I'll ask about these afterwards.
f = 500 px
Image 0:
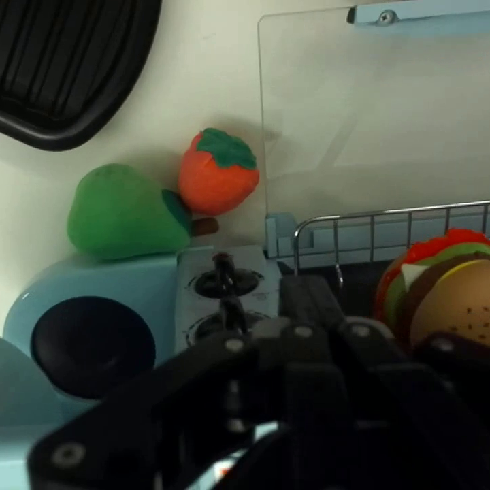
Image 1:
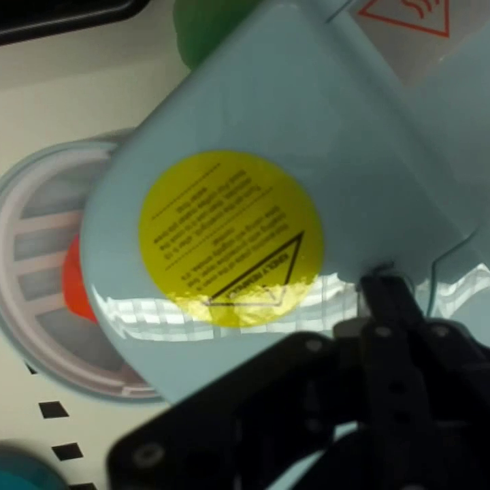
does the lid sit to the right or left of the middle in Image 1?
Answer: Left
